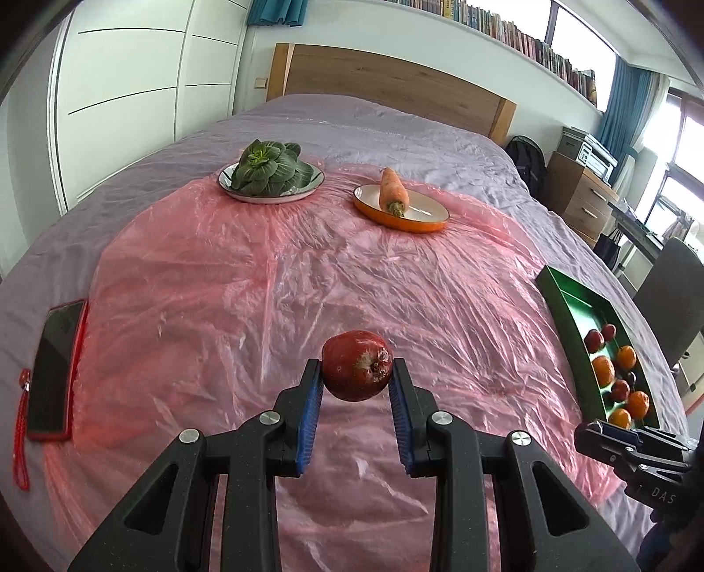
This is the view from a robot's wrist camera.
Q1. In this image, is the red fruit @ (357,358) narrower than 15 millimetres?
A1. Nope.

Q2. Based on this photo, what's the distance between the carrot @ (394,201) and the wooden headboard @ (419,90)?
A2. It's about 1427 millimetres.

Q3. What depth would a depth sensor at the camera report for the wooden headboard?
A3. Approximately 1242 millimetres.

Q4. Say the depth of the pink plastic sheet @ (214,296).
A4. Close to 220 millimetres.

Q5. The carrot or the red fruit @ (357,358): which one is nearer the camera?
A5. Going with the red fruit.

